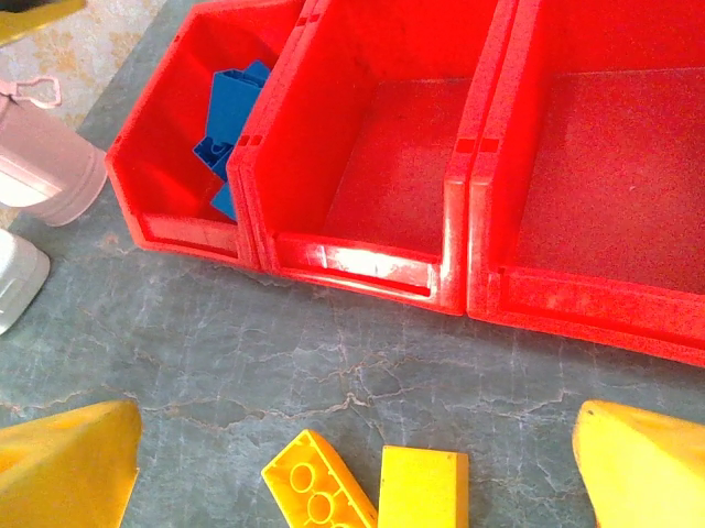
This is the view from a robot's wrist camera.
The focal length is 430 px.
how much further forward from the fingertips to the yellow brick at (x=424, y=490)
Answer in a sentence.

The yellow brick at (x=424, y=490) lies ahead of the gripper tips, along the gripper axis, by 4.7 cm.

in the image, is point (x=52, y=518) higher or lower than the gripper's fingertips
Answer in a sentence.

In the image, point (x=52, y=518) appears lower than the gripper's fingertips.

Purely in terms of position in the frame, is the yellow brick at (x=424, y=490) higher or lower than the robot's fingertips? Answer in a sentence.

In the frame, the yellow brick at (x=424, y=490) appears lower than the robot's fingertips.

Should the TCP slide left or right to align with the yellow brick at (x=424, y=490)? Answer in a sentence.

The side of the gripper that the yellow brick at (x=424, y=490) is on is the right.

